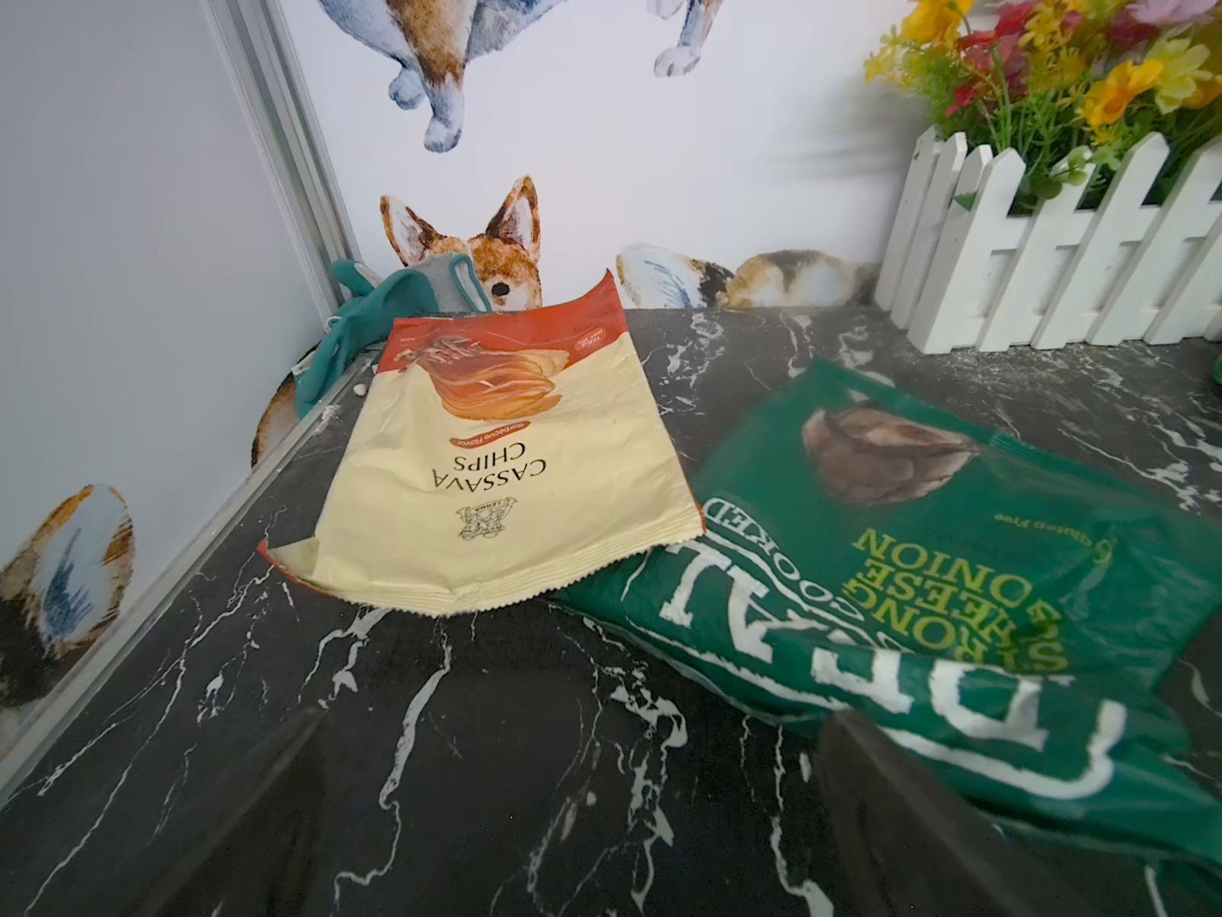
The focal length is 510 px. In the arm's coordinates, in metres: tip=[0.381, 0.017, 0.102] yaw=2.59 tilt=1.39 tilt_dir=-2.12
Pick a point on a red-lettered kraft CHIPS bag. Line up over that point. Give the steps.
Red-lettered kraft CHIPS bag: at (509, 475)
Where the gripper would land: (605, 903)
Gap right in the picture ~ -0.046 m
Gap up in the picture ~ 0.172 m
Picture right, in the arm's axes = (cos(yaw), sin(yaw)) = (cos(2.59), sin(2.59)) = (-0.852, 0.524)
Picture up, in the arm's axes = (-sin(yaw), cos(yaw)) = (-0.524, -0.852)
Move = gap right * picture right + gap up * picture up = -0.046 * (-0.852, 0.524) + 0.172 * (-0.524, -0.852) = (-0.051, -0.171) m
Target = tip + move = (0.381, 0.017) + (-0.051, -0.171) = (0.330, -0.154) m
Length of the move = sqrt((-0.051)**2 + (-0.171)**2) = 0.178 m
Lined up already (within 0.02 m)? 0.178 >= 0.02, so no
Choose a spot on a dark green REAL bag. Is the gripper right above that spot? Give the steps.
Dark green REAL bag: at (921, 575)
Where the gripper would land: (605, 903)
Gap right in the picture ~ 0.123 m
Gap up in the picture ~ 0.079 m
Picture right, in the arm's axes = (cos(yaw), sin(yaw)) = (cos(2.59), sin(2.59)) = (-0.852, 0.524)
Picture up, in the arm's axes = (-sin(yaw), cos(yaw)) = (-0.524, -0.852)
Move = gap right * picture right + gap up * picture up = 0.123 * (-0.852, 0.524) + 0.079 * (-0.524, -0.852) = (-0.146, -0.003) m
Target = tip + move = (0.381, 0.017) + (-0.146, -0.003) = (0.235, 0.014) m
Length of the move = sqrt((-0.146)**2 + (-0.003)**2) = 0.146 m
Lined up (within 0.02 m)? 0.146 >= 0.02, so no
